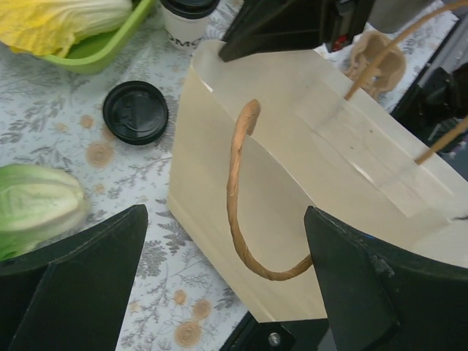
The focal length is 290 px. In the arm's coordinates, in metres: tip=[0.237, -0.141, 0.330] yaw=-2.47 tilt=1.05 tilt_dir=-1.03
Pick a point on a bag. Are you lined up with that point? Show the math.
Bag: pixel (324, 150)
Spot straight below the gripper: (183, 220)
Offset right in the image: about 0.123 m
Offset up in the image: about 0.068 m
Image right, in the arm's axes = (cos(yaw), sin(yaw)) = (cos(-2.47), sin(-2.47)) = (-0.783, -0.622)
Image up, in the arm's axes = (-sin(yaw), cos(yaw)) = (0.622, -0.783)
Move = offset right * image right + offset up * image up = 0.123 * (-0.783, -0.622) + 0.068 * (0.622, -0.783) = (-0.054, -0.130) m
Goal = tip + move = (0.237, -0.141) + (-0.054, -0.130) = (0.183, -0.271) m
Distance to move = sqrt((-0.054)^2 + (-0.130)^2) = 0.141 m
Lined up (within 0.02 m)? 0.141 >= 0.02, so no
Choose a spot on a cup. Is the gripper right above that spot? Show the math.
Cup: pixel (186, 16)
Spot straight below the gripper: (183, 220)
Offset right in the image: about -0.013 m
Offset up in the image: about 0.268 m
Image right, in the arm's axes = (cos(yaw), sin(yaw)) = (cos(-2.47), sin(-2.47)) = (-0.783, -0.622)
Image up, in the arm's axes = (-sin(yaw), cos(yaw)) = (0.622, -0.783)
Move = offset right * image right + offset up * image up = -0.013 * (-0.783, -0.622) + 0.268 * (0.622, -0.783) = (0.177, -0.202) m
Goal = tip + move = (0.237, -0.141) + (0.177, -0.202) = (0.414, -0.343) m
Distance to move = sqrt(0.177^2 + (-0.202)^2) = 0.269 m
Lined up (within 0.02 m)? 0.269 >= 0.02, so no
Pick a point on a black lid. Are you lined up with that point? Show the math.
Black lid: pixel (135, 113)
Spot straight below the gripper: (183, 220)
Offset right in the image: about -0.078 m
Offset up in the image: about 0.156 m
Image right, in the arm's axes = (cos(yaw), sin(yaw)) = (cos(-2.47), sin(-2.47)) = (-0.783, -0.622)
Image up, in the arm's axes = (-sin(yaw), cos(yaw)) = (0.622, -0.783)
Move = offset right * image right + offset up * image up = -0.078 * (-0.783, -0.622) + 0.156 * (0.622, -0.783) = (0.158, -0.074) m
Goal = tip + move = (0.237, -0.141) + (0.158, -0.074) = (0.395, -0.215) m
Distance to move = sqrt(0.158^2 + (-0.074)^2) = 0.174 m
Lined up (within 0.02 m)? 0.174 >= 0.02, so no
